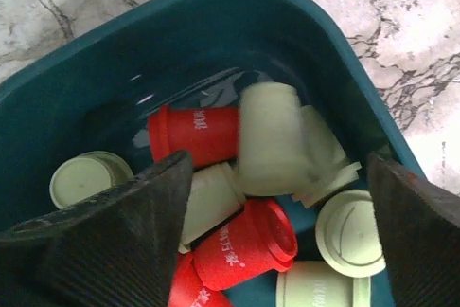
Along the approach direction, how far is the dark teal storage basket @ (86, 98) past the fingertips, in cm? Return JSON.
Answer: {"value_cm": 3.6}
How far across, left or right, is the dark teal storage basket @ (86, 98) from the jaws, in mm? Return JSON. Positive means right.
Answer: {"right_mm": -87}
